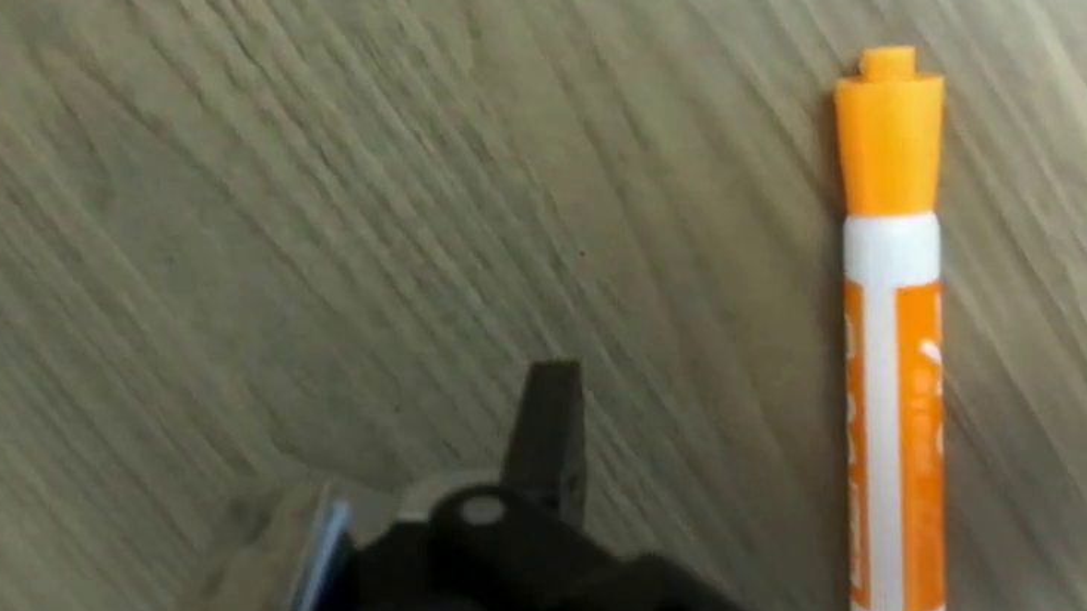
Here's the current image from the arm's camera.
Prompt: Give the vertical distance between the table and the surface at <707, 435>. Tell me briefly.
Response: Measured up from the table, the surface at <707, 435> is at 0.000 m.

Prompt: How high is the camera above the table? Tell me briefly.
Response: The lens's height over the table is 0.203 m.

